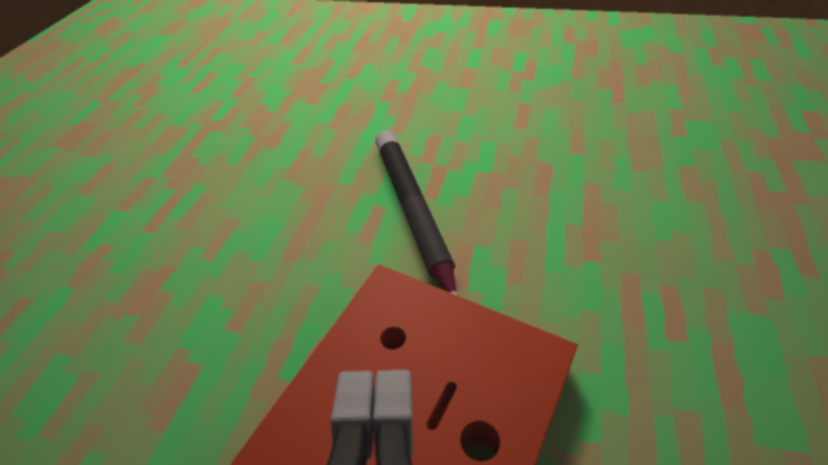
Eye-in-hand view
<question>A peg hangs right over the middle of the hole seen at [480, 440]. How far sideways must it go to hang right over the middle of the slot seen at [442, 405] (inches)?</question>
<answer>0.7 inches</answer>
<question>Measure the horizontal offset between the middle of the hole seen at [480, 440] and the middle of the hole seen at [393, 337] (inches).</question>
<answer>2.0 inches</answer>
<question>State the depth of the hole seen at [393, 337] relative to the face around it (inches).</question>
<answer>0.5 inches</answer>
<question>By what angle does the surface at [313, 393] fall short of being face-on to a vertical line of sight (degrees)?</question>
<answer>0 deg</answer>
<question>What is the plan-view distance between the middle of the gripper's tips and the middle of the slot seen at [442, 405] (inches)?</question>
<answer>1.0 inches</answer>
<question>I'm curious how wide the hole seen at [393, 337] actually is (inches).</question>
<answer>0.4 inches</answer>
